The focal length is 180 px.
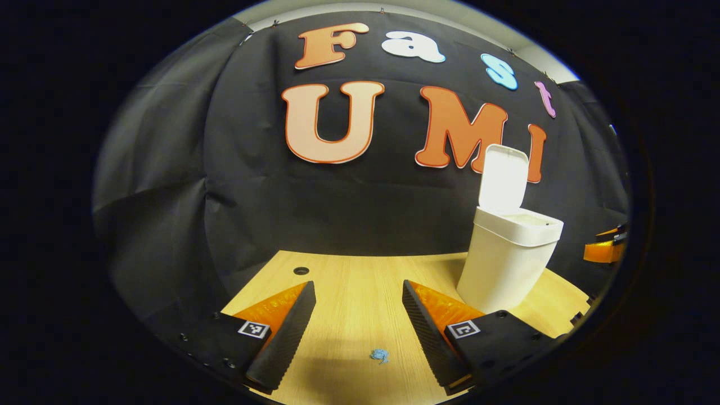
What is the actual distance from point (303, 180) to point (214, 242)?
0.40 m

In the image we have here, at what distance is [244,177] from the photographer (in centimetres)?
51.6

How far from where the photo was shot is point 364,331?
0.29 meters

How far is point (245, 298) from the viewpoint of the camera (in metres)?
0.34

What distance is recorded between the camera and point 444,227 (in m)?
0.59

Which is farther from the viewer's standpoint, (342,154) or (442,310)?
(342,154)

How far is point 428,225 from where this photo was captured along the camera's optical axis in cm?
58.9

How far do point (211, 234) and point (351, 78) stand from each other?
74.1 cm

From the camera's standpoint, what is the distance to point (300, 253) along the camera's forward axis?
2.082 ft

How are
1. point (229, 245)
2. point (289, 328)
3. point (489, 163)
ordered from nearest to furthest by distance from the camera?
point (289, 328) < point (489, 163) < point (229, 245)

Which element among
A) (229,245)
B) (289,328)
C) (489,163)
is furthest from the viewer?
(229,245)

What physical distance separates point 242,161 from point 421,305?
647 millimetres

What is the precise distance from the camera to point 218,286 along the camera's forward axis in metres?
0.43

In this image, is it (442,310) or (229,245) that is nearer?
(442,310)

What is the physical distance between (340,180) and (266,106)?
0.44 m

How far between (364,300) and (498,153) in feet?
1.82

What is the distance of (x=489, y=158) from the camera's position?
1.150 feet

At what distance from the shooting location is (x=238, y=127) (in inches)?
18.34

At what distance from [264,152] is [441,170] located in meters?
0.61

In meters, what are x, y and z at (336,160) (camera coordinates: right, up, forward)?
(-0.071, 0.159, 0.529)

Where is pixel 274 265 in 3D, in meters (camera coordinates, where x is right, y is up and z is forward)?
(-0.290, -0.230, 0.534)

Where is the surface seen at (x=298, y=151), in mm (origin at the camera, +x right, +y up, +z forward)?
(-192, 200, 526)
